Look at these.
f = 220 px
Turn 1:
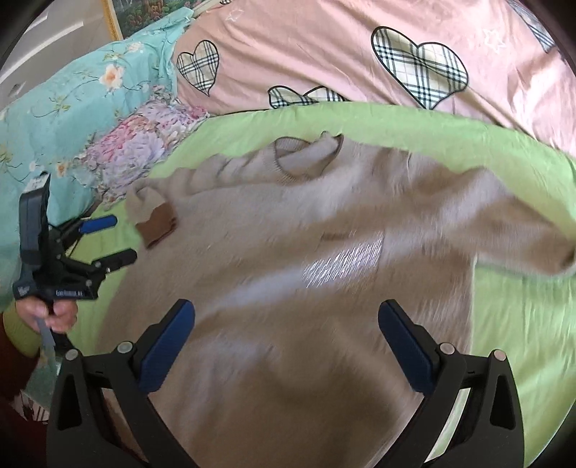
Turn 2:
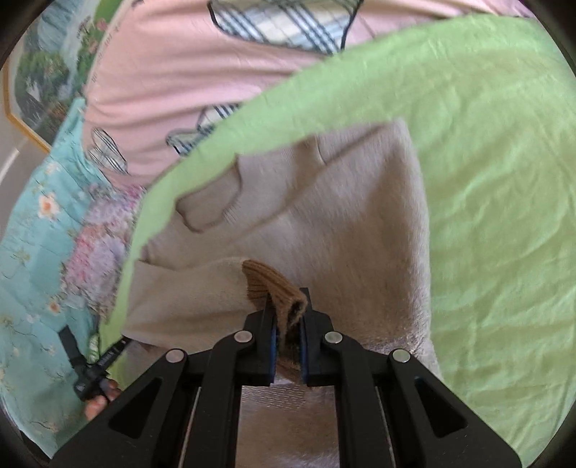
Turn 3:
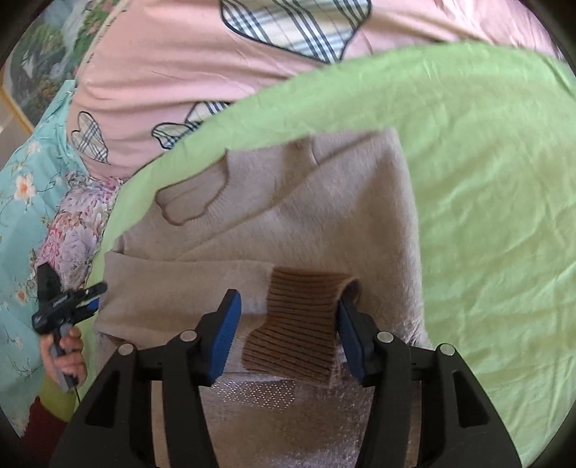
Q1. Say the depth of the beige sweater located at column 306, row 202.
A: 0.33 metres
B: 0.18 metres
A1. B

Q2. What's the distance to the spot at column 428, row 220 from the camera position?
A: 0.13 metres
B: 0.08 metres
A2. A

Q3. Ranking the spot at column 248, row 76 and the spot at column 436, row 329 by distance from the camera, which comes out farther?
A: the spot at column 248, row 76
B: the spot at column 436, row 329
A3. A

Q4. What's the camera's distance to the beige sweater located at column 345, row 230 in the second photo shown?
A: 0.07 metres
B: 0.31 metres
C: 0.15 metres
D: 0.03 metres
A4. C

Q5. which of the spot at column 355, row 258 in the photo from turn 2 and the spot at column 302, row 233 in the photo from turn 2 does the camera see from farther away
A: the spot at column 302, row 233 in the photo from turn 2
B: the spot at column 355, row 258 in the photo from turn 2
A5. A

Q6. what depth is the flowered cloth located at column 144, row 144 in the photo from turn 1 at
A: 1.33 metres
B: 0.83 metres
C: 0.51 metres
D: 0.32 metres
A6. C

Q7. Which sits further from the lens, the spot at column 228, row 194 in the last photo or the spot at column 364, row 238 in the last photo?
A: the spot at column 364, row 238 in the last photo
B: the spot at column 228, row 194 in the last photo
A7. B

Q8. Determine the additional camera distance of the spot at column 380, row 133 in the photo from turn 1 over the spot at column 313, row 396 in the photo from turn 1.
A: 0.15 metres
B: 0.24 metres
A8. B

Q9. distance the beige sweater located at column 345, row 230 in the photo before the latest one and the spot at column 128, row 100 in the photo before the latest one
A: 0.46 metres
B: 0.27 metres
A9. A

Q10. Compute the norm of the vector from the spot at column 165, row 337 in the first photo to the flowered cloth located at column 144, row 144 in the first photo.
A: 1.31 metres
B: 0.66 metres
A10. B

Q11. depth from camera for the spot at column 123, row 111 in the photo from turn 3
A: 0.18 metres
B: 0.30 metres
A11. B

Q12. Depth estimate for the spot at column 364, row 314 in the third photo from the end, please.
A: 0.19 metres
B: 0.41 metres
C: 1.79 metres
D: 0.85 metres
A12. A

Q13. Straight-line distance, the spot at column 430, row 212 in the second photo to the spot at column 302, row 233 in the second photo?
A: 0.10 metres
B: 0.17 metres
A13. A

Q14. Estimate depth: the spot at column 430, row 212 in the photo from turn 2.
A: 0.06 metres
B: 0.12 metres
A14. B

